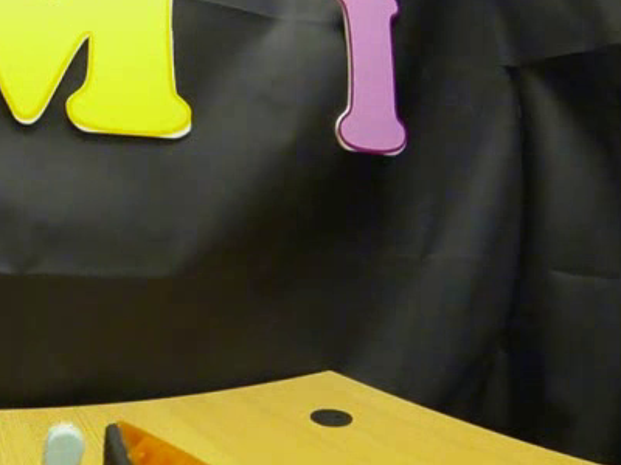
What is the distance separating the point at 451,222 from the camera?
81.4 centimetres

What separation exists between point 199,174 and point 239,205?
0.064 metres

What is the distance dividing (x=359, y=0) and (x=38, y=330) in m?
0.674

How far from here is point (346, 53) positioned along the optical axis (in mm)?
671

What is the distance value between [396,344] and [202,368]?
13.37 inches

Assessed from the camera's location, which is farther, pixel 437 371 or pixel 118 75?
pixel 437 371

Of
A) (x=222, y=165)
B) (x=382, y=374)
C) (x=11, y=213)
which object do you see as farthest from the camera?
(x=382, y=374)

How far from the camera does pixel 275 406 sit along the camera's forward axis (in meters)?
0.569

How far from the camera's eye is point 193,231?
52.7 centimetres

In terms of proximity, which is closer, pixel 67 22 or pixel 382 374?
pixel 67 22

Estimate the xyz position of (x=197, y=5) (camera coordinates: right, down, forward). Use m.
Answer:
(-0.108, -0.309, 0.540)

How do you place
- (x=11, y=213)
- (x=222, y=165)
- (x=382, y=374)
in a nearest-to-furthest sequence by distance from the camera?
1. (x=11, y=213)
2. (x=222, y=165)
3. (x=382, y=374)

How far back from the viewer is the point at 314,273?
66.6 cm

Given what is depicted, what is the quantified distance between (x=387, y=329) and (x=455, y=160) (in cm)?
32.5

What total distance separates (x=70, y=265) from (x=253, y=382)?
1.022 ft

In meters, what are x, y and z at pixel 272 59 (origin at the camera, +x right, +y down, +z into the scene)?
(-0.031, -0.241, 0.600)

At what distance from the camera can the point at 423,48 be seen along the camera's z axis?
2.594 ft

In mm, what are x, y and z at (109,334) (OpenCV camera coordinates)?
(-204, 123, 478)

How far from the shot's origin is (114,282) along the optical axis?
0.470 meters

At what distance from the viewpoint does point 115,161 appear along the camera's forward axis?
469mm

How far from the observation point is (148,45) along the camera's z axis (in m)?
0.495

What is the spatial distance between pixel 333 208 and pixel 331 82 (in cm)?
18.6

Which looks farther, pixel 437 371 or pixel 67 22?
pixel 437 371
